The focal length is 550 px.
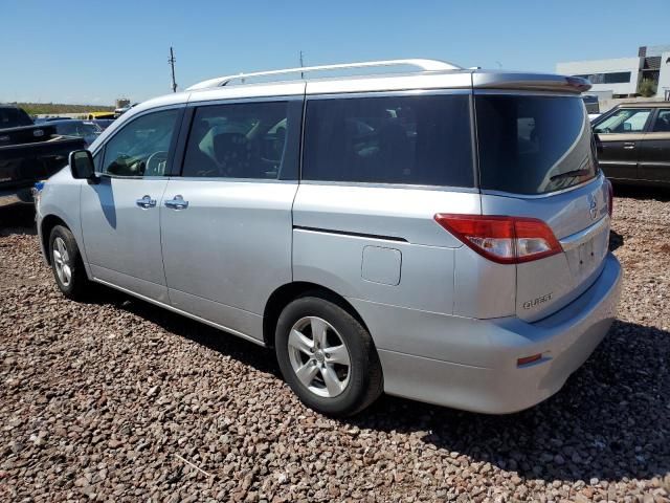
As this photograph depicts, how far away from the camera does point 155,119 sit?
13.6 ft

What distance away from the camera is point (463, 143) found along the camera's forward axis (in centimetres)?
253

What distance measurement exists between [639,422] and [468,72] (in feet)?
7.00

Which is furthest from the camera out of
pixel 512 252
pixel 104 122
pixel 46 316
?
pixel 104 122

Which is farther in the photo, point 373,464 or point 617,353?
point 617,353

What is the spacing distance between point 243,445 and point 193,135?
2.09 meters

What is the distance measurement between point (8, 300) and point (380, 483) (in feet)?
13.9

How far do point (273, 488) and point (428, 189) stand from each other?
162cm

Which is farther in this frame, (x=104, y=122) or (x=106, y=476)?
(x=104, y=122)

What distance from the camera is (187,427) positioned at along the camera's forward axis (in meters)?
3.13

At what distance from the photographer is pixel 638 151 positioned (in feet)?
30.0

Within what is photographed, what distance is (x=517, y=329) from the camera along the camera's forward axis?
97.6 inches

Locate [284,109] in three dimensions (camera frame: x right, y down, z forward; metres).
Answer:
(-0.30, -0.84, 3.24)

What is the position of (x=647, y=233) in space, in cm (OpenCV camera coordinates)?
(401, -24, 700)

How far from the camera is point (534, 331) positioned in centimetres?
251

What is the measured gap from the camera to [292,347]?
3.21m

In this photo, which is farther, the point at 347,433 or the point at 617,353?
the point at 617,353

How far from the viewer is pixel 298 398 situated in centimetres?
336

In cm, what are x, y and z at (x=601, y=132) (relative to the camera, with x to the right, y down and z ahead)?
(477, -213, 977)

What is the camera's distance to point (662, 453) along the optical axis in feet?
9.14

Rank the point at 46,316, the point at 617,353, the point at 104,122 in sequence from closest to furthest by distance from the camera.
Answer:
the point at 617,353
the point at 46,316
the point at 104,122

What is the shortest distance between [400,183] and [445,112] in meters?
0.40

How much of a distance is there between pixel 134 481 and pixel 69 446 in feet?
1.75
